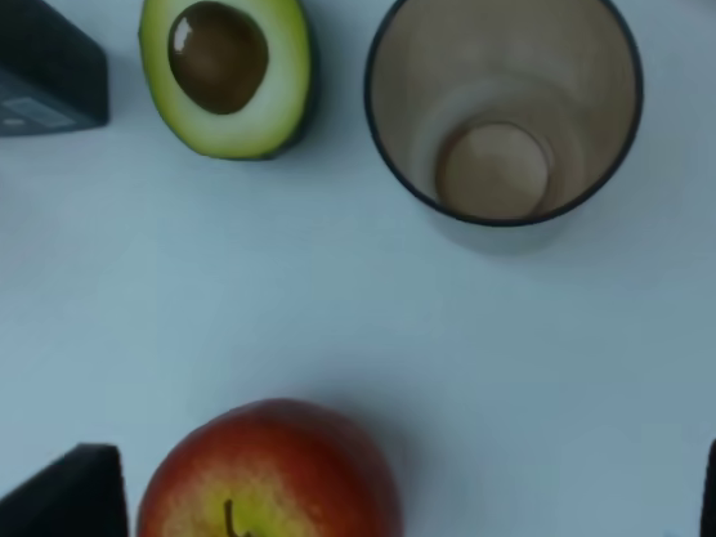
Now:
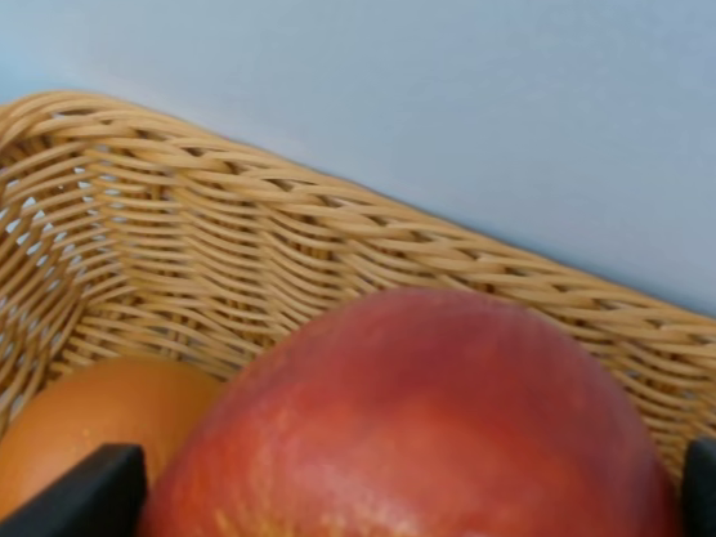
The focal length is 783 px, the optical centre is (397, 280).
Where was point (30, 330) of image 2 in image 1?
out of view
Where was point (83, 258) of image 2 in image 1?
out of view
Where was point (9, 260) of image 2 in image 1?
out of view
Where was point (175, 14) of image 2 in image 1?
out of view
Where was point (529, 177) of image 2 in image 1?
out of view
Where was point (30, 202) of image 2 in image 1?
out of view
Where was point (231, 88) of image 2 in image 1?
out of view
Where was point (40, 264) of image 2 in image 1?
out of view
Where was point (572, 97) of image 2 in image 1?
out of view
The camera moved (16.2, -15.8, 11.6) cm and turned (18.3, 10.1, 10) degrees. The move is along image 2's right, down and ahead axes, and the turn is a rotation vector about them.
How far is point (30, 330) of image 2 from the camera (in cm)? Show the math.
Match in image 1: out of view, so can't triangulate
Depth ≈ 22.5 cm
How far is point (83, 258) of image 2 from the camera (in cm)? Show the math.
Match in image 1: out of view, so can't triangulate
Depth ≈ 23.0 cm
